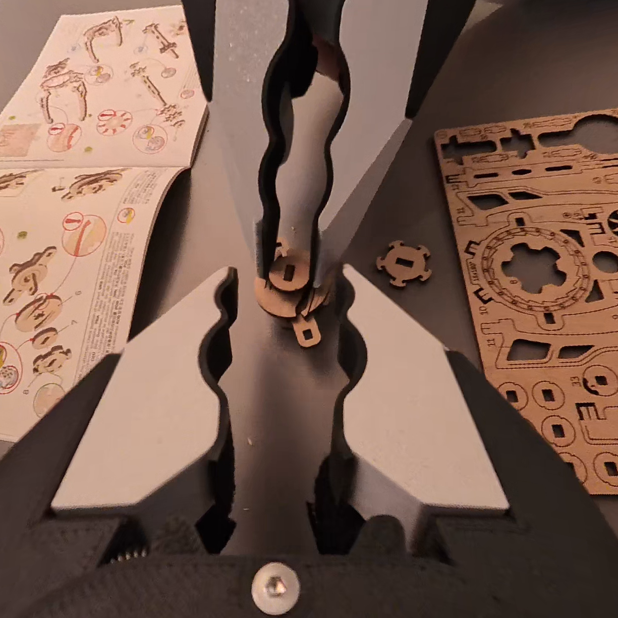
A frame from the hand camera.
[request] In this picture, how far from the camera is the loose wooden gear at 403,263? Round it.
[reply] 18 cm from the camera.
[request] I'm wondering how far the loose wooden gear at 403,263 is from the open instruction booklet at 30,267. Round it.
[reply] Roughly 17 cm.
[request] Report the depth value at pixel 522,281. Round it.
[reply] Around 17 cm.
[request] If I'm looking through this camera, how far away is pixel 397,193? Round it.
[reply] 20 cm from the camera.
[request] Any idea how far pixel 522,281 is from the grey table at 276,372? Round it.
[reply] Somewhere around 11 cm.
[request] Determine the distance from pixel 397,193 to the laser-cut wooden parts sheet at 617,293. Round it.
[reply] They're about 10 cm apart.
